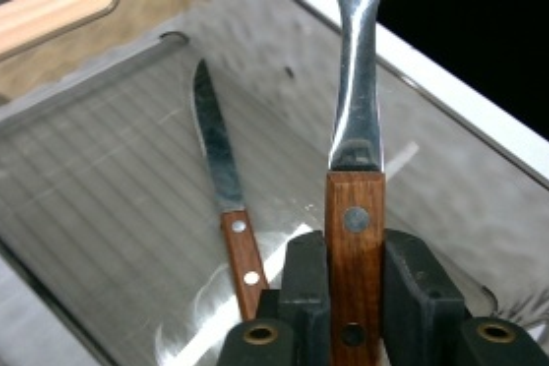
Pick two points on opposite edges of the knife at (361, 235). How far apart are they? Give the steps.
Actual size ≈ 1.2 cm
Endpoints: (328, 235), (383, 236)
Size in pixels = √((383 − 328)² + (236 − 235)²) = 55 px
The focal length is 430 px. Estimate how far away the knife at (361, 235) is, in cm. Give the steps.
Distance = focal length × actual size ÷ size in pixels = 430 × 1.2 ÷ 55 = 9.4 cm
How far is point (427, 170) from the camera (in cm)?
20.3
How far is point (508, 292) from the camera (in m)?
0.213
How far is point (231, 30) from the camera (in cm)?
23.9
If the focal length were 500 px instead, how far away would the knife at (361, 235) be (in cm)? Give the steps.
Distance = focal length × actual size ÷ size in pixels = 500 × 1.2 ÷ 55 = 10.9 cm
